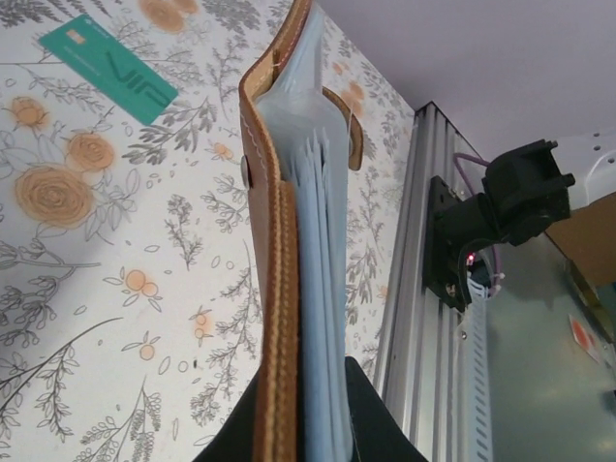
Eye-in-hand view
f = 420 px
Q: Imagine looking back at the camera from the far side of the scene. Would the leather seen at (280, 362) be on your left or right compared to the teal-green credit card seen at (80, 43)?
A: left
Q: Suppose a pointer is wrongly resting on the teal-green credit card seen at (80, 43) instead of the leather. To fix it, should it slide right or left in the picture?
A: right
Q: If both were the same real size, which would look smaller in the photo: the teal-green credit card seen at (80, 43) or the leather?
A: the teal-green credit card
